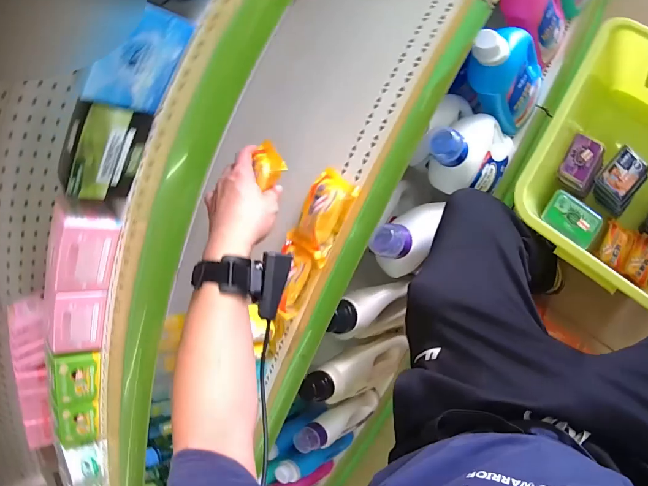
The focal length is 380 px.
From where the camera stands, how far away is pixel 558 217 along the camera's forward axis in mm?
630

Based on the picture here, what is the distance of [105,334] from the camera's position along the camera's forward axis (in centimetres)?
34.5

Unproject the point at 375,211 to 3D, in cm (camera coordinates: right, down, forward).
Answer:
(6.5, -4.1, 48.7)

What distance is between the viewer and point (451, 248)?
462 mm

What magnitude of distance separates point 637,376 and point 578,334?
19.50 inches

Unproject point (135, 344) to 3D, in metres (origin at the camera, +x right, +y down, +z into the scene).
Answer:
(-0.174, 0.084, 0.302)

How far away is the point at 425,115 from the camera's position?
454mm

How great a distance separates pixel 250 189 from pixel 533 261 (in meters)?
0.464

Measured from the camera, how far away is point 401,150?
0.468 m

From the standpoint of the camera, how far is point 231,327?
0.340 m

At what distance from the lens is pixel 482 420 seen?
0.340m

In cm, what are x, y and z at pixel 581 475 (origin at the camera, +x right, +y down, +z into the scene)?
(20.7, 18.8, 21.1)

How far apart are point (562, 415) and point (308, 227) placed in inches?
15.08

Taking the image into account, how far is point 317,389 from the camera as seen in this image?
65.9 cm

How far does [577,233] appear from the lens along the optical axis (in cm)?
60.0
